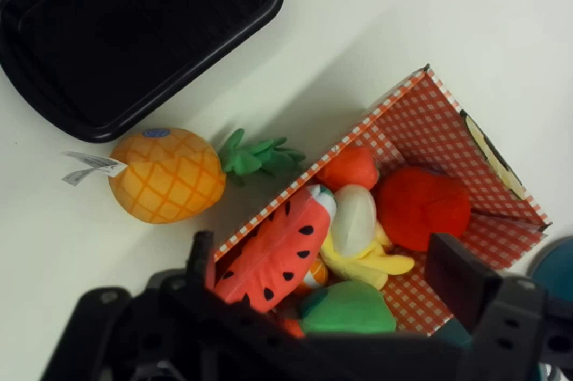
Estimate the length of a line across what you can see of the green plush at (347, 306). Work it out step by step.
Real size ≈ 7.4 cm
Opposite edges: (298, 307), (387, 306)
Apparent size = sqrt((387 - 298)^2 + (307 - 306)^2) = 89 px
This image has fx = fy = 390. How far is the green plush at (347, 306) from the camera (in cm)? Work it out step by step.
Depth = focal length * real size / apparent size = 390 * 7.4 / 89 = 32.4 cm
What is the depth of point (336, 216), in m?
0.331
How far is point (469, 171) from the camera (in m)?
0.345
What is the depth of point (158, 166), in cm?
30.8
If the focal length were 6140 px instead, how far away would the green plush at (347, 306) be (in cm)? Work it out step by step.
Depth = focal length * real size / apparent size = 6140 * 7.4 / 89 = 510.5 cm
